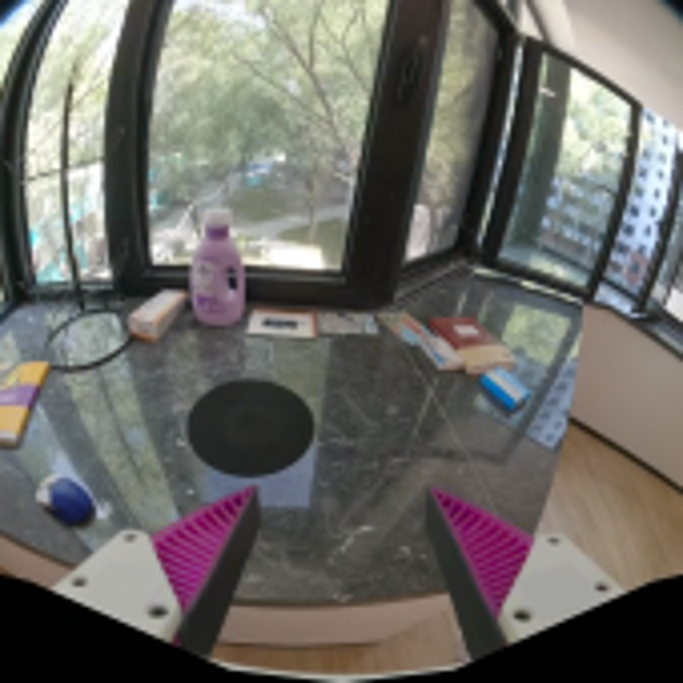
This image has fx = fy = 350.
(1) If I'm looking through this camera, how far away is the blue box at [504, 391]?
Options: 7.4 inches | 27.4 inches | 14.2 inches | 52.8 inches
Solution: 27.4 inches
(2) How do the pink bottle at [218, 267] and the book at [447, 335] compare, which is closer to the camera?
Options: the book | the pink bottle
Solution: the pink bottle
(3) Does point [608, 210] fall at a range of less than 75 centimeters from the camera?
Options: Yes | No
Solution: No
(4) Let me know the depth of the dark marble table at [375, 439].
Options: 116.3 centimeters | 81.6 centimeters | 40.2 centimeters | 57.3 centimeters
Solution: 57.3 centimeters
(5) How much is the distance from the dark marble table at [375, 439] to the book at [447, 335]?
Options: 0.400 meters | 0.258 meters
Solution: 0.400 meters
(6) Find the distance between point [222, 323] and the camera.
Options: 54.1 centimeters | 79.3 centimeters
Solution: 79.3 centimeters
